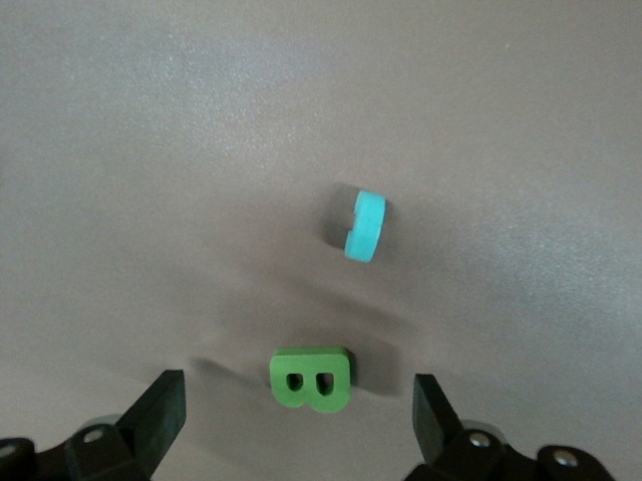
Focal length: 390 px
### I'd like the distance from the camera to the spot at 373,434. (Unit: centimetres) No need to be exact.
Roughly 16 centimetres from the viewpoint.

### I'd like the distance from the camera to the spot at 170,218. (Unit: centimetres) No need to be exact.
Roughly 15 centimetres from the viewpoint.

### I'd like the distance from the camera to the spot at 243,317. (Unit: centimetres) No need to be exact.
Roughly 16 centimetres from the viewpoint.

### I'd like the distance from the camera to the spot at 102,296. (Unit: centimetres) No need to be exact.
Roughly 15 centimetres from the viewpoint.

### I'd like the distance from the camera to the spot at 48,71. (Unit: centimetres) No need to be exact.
Roughly 14 centimetres from the viewpoint.

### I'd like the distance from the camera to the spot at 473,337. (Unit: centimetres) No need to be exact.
Roughly 15 centimetres from the viewpoint.

